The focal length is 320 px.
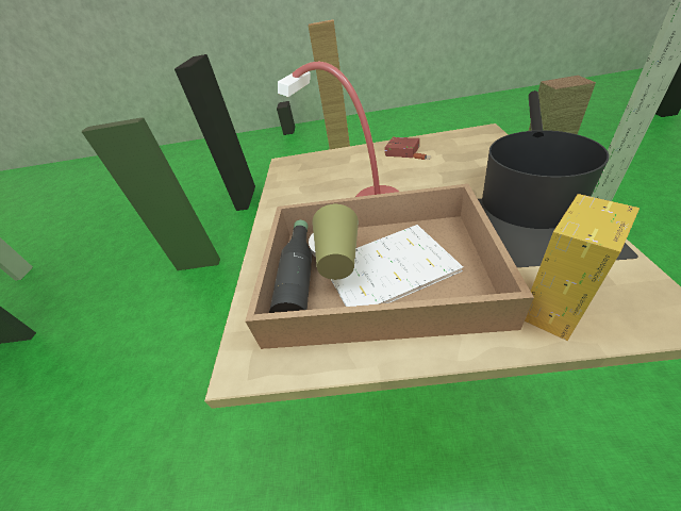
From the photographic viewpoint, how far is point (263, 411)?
1216mm

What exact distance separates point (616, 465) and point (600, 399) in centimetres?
20.1

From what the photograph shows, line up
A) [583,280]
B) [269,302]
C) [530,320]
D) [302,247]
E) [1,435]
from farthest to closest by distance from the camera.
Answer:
[1,435]
[302,247]
[269,302]
[530,320]
[583,280]

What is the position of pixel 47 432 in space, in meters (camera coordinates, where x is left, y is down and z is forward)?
(1.181, 0.714, 1.279)

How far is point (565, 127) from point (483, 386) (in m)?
1.977

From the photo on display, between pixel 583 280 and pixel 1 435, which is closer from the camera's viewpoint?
pixel 583 280

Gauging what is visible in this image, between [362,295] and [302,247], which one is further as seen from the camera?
[302,247]

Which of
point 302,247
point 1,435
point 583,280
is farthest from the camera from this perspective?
point 1,435

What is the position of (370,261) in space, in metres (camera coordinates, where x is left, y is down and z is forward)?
(-0.058, 0.011, 0.605)

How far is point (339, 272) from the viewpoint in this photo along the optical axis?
0.523 m

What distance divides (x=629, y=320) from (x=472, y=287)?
212 mm

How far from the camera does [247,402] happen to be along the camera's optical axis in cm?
47.2

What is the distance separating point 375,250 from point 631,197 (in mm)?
2021

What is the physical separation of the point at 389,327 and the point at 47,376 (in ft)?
5.984

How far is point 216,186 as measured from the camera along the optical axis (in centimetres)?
268.0

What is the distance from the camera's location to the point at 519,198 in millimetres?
602

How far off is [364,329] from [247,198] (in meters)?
2.067

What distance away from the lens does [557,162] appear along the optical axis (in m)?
0.699

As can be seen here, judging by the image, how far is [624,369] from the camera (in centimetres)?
113.8

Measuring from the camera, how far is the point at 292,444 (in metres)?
1.115

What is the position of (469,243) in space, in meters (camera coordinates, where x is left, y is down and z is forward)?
(-0.252, -0.024, 0.618)

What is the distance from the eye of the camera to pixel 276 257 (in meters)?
0.604
